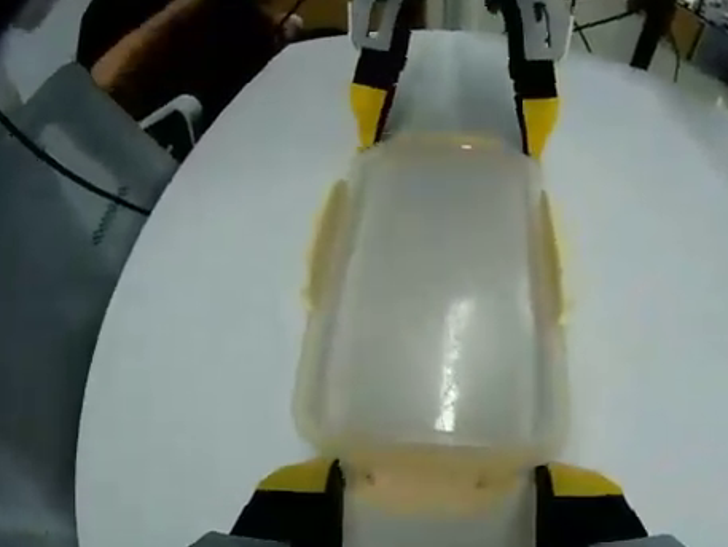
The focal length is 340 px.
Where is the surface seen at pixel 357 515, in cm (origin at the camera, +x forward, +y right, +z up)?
(10.8, -0.7, -9.4)

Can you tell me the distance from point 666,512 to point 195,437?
230 millimetres

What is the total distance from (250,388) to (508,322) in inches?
4.78

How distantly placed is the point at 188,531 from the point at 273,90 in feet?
1.18

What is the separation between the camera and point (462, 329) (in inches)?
5.31

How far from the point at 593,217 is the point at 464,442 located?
146 millimetres

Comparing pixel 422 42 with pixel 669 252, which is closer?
pixel 669 252

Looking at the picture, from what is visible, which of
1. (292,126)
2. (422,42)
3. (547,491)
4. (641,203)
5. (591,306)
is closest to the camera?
(547,491)

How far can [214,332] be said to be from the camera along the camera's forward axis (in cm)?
16.5

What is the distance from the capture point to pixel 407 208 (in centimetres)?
17.8

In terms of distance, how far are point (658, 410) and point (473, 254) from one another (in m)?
0.12

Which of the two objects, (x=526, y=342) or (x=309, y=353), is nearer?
(x=526, y=342)

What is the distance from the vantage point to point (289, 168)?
8.72 inches

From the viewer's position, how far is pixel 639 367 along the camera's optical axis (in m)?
0.11

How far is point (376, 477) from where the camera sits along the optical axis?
4.32 inches

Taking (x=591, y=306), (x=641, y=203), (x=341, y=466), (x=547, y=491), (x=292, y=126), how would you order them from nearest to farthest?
(x=547, y=491) → (x=341, y=466) → (x=591, y=306) → (x=641, y=203) → (x=292, y=126)

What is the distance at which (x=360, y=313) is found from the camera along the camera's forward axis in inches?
5.83

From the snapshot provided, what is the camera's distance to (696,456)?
0.266ft

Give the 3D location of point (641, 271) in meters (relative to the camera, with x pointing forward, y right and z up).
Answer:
(0.138, 0.148, 0.006)

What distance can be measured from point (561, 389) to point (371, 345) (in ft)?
0.27

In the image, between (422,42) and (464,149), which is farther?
(422,42)

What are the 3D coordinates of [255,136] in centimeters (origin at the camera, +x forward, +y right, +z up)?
(25.6, -9.4, 11.5)

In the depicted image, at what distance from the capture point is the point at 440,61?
0.28 m
